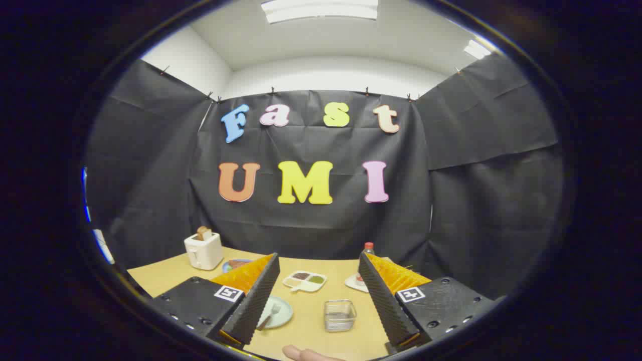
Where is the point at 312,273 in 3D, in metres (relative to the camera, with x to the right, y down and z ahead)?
(-0.060, 0.462, 0.622)

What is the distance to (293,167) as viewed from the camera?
1082mm

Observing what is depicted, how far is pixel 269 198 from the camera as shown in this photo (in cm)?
103.7

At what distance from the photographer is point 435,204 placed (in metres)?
0.912

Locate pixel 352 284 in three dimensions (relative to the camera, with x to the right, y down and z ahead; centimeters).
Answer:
(10.8, 46.0, 51.4)

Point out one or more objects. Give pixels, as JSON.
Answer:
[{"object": "tan table", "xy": [311, 330]}, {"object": "plate", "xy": [284, 310]}, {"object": "wire holder", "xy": [339, 315]}]

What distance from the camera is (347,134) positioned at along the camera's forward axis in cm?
113.4

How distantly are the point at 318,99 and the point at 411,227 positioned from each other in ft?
4.391

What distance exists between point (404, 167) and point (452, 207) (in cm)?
48.1

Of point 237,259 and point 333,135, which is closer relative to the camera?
point 237,259

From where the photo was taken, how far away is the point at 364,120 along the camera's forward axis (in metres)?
1.150

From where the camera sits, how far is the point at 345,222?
101.2 centimetres

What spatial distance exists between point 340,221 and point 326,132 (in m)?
0.725

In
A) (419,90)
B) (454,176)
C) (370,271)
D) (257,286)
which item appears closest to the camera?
(257,286)

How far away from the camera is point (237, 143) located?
1085mm

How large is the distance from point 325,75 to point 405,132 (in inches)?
39.48

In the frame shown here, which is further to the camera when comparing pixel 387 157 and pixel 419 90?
pixel 419 90

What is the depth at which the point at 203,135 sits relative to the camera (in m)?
0.991
